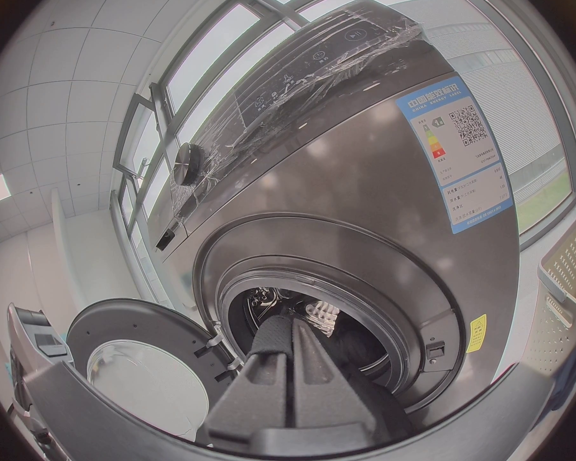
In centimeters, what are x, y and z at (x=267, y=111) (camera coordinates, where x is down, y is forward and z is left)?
(-11.0, 13.2, 1.8)

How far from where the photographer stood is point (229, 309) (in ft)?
0.86

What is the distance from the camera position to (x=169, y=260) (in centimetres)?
32.4

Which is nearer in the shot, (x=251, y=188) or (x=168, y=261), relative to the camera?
(x=251, y=188)

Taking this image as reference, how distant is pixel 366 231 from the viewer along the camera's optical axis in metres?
0.13

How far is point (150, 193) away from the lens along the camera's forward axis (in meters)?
1.80

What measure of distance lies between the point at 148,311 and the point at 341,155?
1.390ft

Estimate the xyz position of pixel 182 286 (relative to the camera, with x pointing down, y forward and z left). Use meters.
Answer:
(0.130, 0.333, 0.245)

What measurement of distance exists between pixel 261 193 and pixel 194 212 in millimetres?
125

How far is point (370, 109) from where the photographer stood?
0.333ft

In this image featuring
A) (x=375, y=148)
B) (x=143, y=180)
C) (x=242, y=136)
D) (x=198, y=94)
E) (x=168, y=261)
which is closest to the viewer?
(x=375, y=148)

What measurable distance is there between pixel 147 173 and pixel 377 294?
8.182 feet

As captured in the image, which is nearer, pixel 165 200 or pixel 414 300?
pixel 414 300

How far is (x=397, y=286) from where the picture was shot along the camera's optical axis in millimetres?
132

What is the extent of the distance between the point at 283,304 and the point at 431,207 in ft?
1.87

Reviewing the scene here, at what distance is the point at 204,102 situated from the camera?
1099 mm

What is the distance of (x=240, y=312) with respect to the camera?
0.31 metres

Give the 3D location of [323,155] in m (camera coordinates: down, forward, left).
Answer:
(-0.062, 0.128, -0.029)

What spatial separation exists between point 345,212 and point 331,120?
76mm

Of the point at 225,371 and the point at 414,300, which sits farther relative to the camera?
the point at 225,371

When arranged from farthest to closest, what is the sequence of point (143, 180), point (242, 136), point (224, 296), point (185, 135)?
1. point (143, 180)
2. point (185, 135)
3. point (224, 296)
4. point (242, 136)

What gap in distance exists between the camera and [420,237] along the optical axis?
10.9cm
